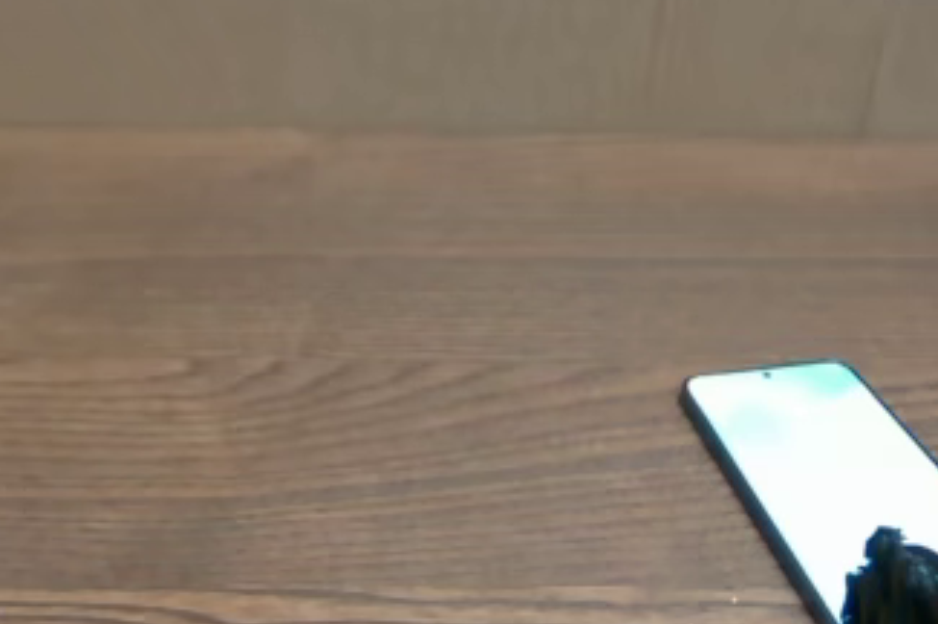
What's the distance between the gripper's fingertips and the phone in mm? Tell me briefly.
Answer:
Around 284 millimeters, I'd say.
